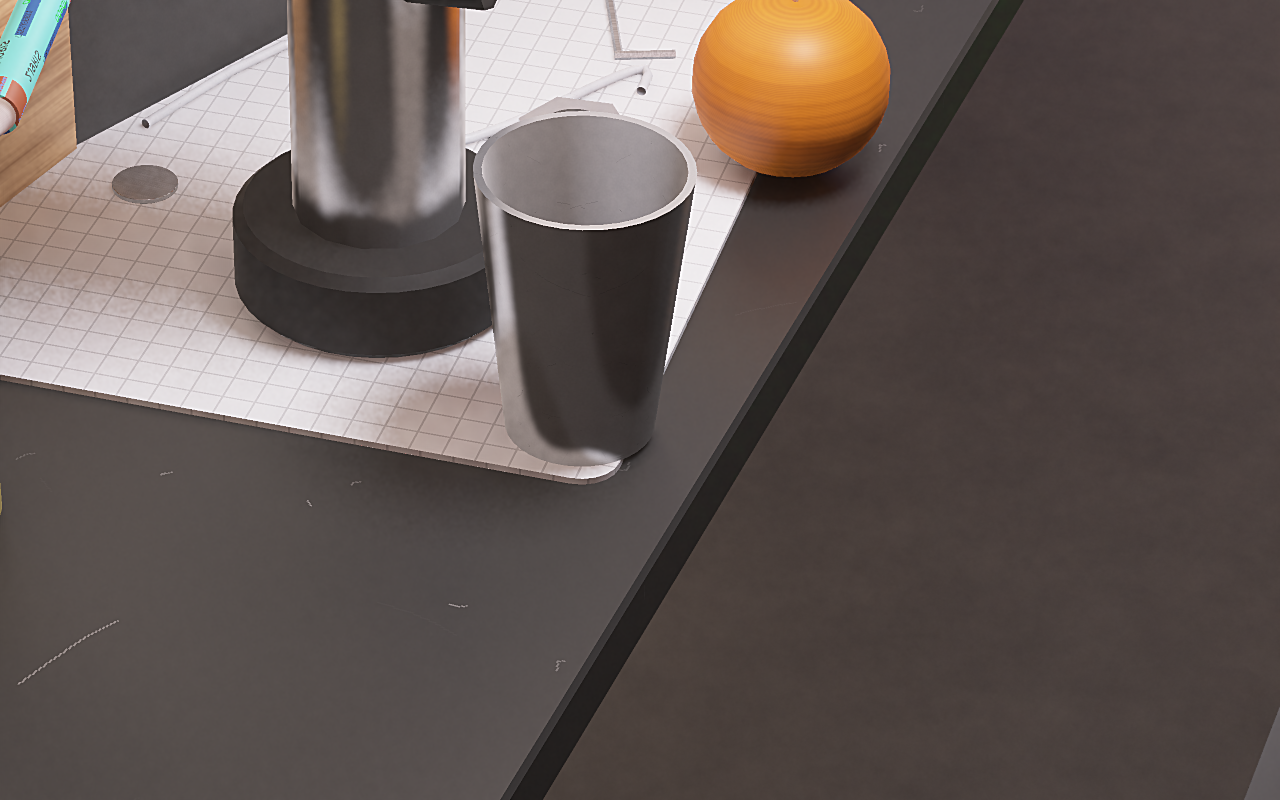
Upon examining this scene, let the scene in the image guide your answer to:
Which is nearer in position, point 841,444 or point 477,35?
point 477,35

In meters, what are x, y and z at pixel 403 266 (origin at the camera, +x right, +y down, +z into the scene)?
(-0.085, -0.048, 1.461)

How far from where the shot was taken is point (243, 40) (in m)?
1.642

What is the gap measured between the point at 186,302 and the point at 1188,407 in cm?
149.6

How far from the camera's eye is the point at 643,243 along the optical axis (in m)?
1.364

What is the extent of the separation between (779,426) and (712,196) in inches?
50.88

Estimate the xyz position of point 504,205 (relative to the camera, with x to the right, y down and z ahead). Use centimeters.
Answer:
(-4.5, -6.5, 136.4)

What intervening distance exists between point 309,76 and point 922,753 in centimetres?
121.6

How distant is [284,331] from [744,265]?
0.180m

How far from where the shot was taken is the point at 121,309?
4.907 feet

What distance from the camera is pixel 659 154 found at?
4.617 feet

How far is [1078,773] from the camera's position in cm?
255.8

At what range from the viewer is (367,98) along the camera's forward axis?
143.3cm

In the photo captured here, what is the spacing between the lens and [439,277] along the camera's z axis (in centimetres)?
145.9

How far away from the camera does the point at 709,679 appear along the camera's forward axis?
2.625m

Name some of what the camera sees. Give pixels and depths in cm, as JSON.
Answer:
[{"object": "coin", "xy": [145, 184], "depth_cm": 156.2}]

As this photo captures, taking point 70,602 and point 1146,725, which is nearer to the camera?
point 70,602
